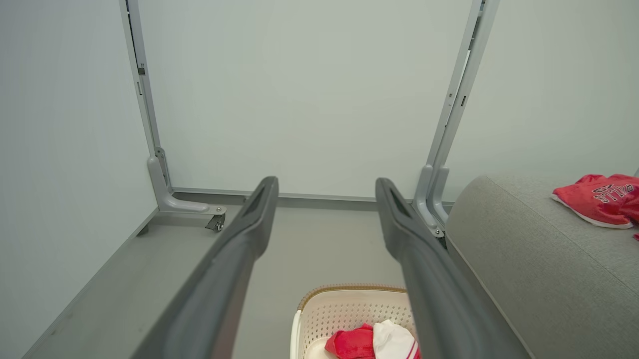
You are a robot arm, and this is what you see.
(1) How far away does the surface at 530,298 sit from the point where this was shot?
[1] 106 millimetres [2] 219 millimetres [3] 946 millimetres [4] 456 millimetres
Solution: 4
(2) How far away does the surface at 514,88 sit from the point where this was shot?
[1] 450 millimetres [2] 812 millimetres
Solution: 2
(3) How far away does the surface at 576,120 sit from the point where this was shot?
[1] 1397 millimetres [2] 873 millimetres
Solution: 2
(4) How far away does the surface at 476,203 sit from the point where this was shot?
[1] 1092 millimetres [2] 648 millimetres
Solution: 2
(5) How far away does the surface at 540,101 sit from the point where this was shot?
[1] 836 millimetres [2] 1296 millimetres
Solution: 1
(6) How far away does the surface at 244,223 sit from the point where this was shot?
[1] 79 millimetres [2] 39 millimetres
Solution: 1
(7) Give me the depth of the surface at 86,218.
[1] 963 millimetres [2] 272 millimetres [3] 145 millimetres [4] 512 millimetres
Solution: 4
